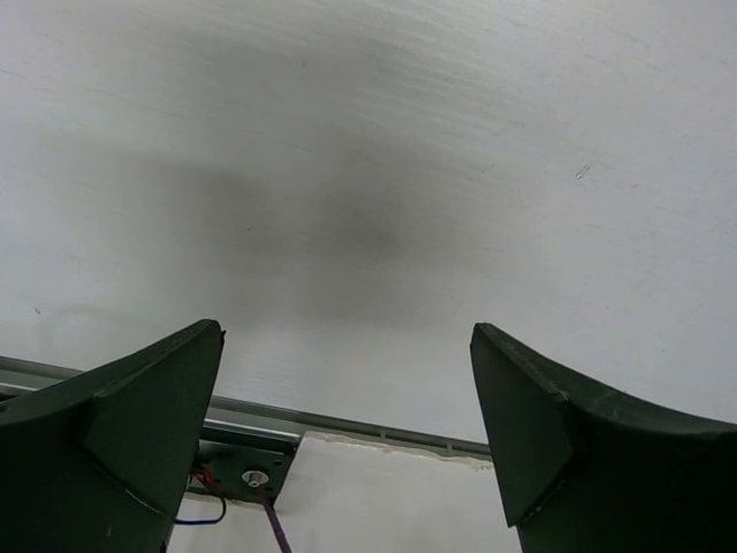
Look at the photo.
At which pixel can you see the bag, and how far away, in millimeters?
No bag in view, so I can't say.
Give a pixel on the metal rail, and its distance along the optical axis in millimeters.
x=346, y=424, 310 mm
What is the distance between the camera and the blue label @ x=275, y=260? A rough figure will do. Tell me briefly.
I don't see any blue label in this image.
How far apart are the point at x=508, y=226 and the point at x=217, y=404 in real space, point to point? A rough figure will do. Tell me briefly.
From the point at x=508, y=226 to the point at x=217, y=404 it is 214 mm.
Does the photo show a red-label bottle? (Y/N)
N
